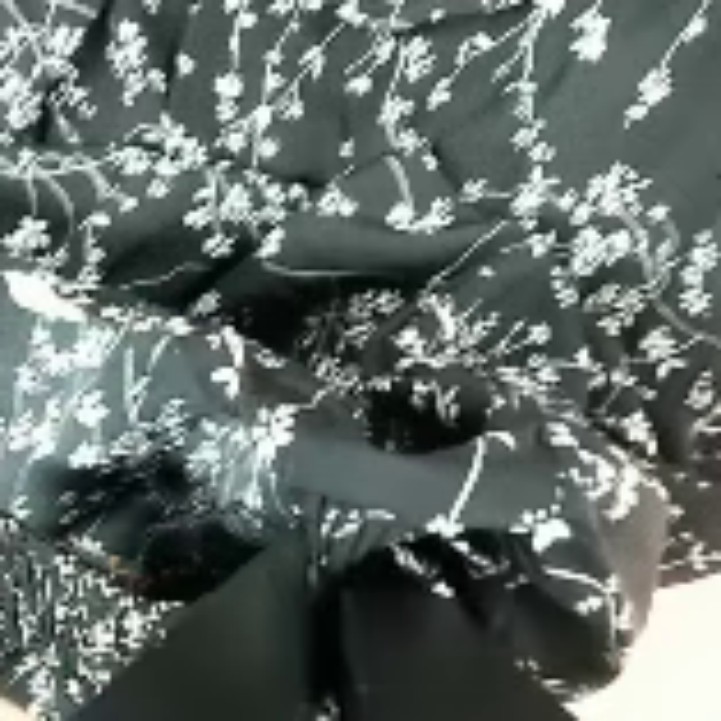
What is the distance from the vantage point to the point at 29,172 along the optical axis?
292 millimetres

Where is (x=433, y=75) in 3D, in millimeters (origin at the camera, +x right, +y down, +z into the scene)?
(20, -80, 302)

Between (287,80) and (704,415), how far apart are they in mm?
151

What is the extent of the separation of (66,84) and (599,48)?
5.93 inches

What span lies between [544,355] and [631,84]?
8.0 cm

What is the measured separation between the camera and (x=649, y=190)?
30.6 centimetres

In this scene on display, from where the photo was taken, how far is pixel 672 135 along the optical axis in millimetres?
304

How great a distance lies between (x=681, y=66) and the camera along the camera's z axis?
30.4 centimetres

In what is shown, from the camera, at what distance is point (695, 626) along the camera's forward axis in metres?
0.325

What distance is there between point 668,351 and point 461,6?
0.109 meters

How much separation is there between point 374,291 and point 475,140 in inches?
2.03

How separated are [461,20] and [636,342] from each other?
0.333 ft

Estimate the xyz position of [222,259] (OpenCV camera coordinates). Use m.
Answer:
(-0.039, -0.029, 0.298)

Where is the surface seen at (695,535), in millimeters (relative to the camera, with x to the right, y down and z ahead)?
(93, 48, 295)

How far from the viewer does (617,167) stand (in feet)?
1.001

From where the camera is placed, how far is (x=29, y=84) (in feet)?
0.977

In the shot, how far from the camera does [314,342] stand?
298mm

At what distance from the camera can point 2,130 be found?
298 millimetres
